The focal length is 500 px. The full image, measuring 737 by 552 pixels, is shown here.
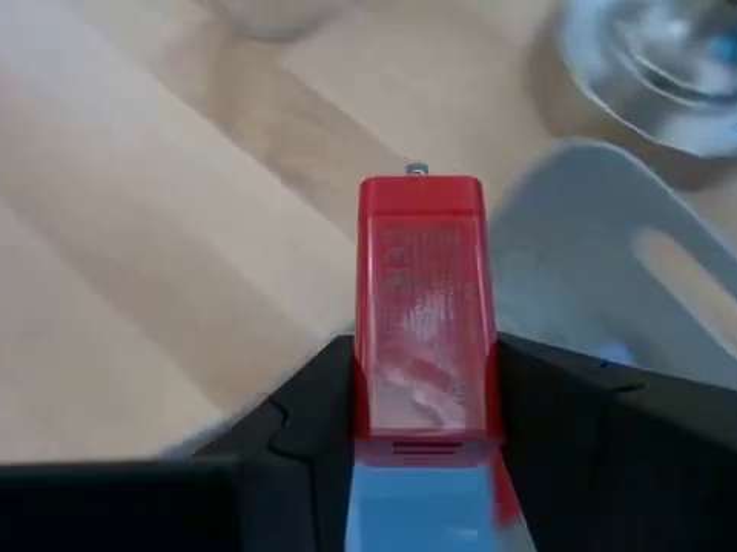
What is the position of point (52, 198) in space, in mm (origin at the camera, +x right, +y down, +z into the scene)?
(-149, -37, 236)

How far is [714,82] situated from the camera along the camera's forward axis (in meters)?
0.208

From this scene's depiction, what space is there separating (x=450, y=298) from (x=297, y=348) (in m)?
0.136

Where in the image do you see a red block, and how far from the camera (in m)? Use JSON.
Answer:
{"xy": [421, 313], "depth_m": 0.093}

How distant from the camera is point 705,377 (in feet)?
0.588

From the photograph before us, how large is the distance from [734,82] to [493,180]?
0.108 meters

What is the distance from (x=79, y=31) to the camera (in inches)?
10.32

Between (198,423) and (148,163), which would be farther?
(148,163)

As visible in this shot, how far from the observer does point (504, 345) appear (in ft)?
0.300

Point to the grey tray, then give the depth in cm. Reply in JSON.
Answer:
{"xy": [687, 299], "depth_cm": 17.3}

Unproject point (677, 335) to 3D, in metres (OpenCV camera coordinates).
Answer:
(0.113, 0.022, 0.179)

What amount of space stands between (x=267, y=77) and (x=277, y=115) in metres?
0.024

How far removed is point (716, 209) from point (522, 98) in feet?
0.360

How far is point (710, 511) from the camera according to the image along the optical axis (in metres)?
0.042

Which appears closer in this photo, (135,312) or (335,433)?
(335,433)

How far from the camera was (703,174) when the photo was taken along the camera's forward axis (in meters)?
0.226

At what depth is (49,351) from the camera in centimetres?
21.6

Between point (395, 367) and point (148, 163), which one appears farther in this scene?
point (148, 163)

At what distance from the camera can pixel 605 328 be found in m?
0.205
